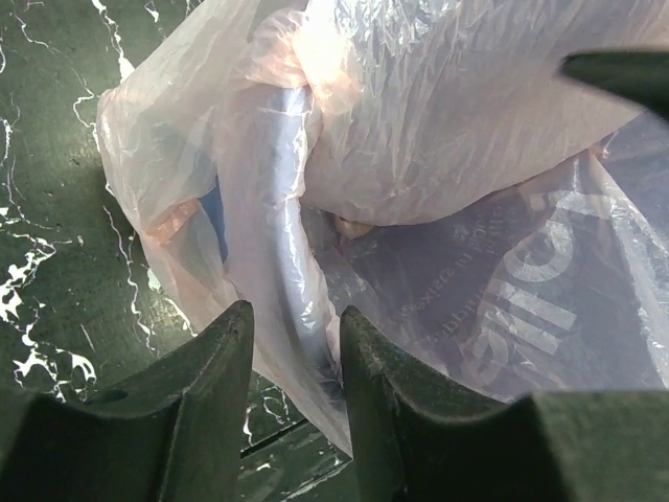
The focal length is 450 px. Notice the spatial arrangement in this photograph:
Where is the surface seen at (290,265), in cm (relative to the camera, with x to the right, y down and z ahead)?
(-1.3, 0.4, 13.2)

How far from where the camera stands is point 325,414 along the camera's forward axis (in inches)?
5.90

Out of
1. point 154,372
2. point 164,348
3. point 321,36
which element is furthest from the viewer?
point 164,348

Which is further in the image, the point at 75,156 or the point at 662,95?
the point at 75,156

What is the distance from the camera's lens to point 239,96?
0.437 feet

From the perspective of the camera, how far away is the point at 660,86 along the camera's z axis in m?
0.13

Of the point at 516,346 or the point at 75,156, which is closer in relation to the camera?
the point at 516,346

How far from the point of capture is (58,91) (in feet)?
1.05

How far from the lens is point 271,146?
12.7cm

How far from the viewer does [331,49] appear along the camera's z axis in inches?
5.41

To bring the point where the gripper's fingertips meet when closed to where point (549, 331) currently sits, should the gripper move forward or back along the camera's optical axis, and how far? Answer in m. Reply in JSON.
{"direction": "forward", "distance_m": 0.105}

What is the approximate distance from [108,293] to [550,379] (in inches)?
12.40

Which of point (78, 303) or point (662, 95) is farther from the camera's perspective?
point (78, 303)

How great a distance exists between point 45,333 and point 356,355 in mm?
322

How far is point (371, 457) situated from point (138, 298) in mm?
323

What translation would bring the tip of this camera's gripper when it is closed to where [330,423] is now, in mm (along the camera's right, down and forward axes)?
(12, 38, 2)

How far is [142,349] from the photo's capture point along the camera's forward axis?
0.37 m

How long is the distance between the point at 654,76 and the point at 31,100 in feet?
1.19

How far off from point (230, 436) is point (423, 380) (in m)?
0.05

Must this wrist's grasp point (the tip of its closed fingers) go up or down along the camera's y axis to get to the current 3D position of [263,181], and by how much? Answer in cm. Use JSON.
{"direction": "up", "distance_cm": 3.9}

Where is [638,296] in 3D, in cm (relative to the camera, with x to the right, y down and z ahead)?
(15.6, 2.4, 24.3)

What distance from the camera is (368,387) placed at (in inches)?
3.55

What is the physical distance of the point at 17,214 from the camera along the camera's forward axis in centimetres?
31.4

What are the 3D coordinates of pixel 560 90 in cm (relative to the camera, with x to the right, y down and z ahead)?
(9.7, -6.9, 20.0)

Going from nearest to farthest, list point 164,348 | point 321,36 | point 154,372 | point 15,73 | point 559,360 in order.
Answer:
point 154,372 < point 321,36 < point 559,360 < point 15,73 < point 164,348

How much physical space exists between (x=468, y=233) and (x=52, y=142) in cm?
30.5

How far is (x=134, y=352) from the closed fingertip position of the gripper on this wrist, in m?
0.27
